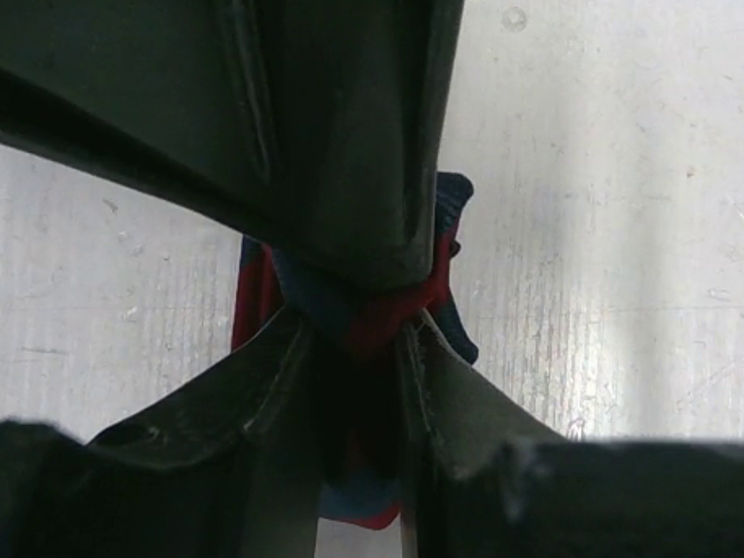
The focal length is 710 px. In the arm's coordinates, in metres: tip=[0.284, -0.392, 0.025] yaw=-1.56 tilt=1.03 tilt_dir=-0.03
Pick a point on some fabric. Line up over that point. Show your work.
Fabric: pixel (352, 314)
Where the gripper would land: (361, 305)
Error right in the picture ≈ -0.002 m
Error up in the picture ≈ -0.002 m
Picture right, in the arm's axes = (cos(yaw), sin(yaw)) = (cos(-1.56), sin(-1.56)) = (0.011, -1.000)
Picture up, in the arm's axes = (-sin(yaw), cos(yaw)) = (1.000, 0.011)
Move = error right × picture right + error up × picture up = -0.002 × (0.011, -1.000) + (-0.002) × (1.000, 0.011) = (-0.002, 0.002) m
Target = tip + move = (0.284, -0.392) + (-0.002, 0.002) = (0.282, -0.390) m
Distance to move = √((-0.002)² + 0.002²) = 0.003 m
Lined up before the move (within 0.02 m)? 0.003 < 0.02, so yes
